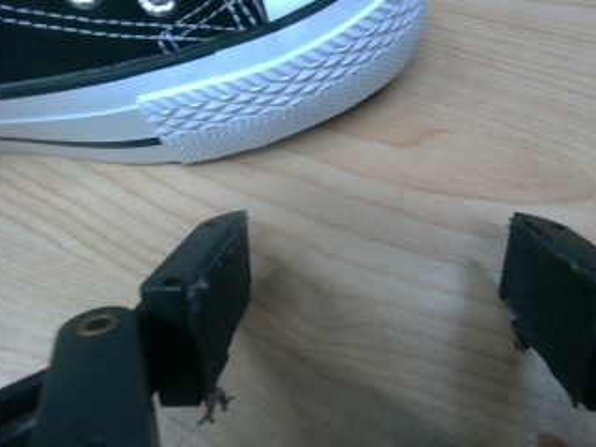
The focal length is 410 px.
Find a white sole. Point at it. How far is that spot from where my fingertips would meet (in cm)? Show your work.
Where the fingertips would meet: at (368, 246), depth: about 11.2 cm
White sole: at (233, 99), depth: about 10.5 cm
Ahead = object depth - fingertip depth = 10.5 - 11.2 = -0.7 cm
Right of the fingertips: about -3.5 cm
Down from the fingertips: about -3.8 cm
Distance = sqrt(ahead^2 + right^2 + down^2) = sqrt((-0.7)^2 + (-3.5)^2 + (-3.8)^2) = 5.2 cm
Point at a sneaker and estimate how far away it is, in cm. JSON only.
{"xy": [121, 81], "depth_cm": 10.0}
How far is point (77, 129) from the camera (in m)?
0.110
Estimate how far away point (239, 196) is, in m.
0.122
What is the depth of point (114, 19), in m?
0.097
